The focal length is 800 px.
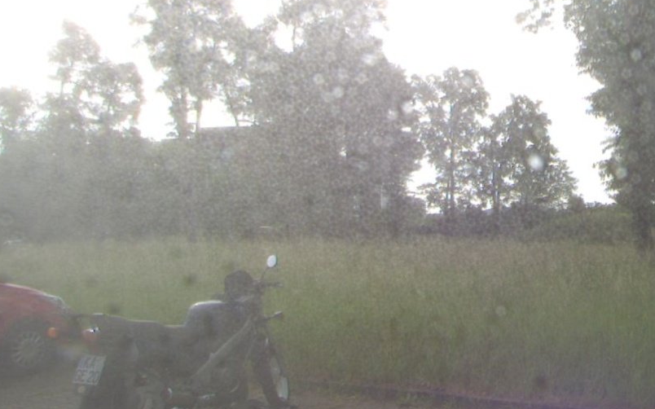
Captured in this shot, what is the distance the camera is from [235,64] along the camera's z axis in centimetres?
7211

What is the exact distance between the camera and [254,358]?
268 inches

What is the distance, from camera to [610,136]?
29.5 metres

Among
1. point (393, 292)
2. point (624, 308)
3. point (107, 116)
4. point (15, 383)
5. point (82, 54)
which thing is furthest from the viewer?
point (82, 54)

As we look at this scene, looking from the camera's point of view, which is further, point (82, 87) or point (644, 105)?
point (82, 87)

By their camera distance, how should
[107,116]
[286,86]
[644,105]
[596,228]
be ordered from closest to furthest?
[644,105] < [286,86] < [596,228] < [107,116]

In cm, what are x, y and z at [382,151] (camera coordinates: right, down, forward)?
(397, -360, 5636)

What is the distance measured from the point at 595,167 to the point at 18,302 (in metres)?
21.9

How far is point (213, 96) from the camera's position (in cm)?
6095

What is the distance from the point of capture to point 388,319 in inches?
319

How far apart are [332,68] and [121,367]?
2029 inches

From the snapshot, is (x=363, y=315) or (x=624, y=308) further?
(x=363, y=315)

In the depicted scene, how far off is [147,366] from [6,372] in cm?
444

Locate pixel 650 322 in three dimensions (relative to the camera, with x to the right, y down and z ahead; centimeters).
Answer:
(304, 107, 713)

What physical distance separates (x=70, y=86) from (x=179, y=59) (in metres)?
31.9

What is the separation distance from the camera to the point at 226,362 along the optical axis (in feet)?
21.4

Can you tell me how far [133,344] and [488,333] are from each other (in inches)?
130

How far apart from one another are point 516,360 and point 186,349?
289cm

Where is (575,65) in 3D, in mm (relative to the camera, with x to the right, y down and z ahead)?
(8988, -4882, 28152)

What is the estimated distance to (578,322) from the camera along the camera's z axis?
7.22m

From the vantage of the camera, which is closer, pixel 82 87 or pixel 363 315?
pixel 363 315

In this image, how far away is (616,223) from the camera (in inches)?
2967

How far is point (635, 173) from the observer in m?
24.3
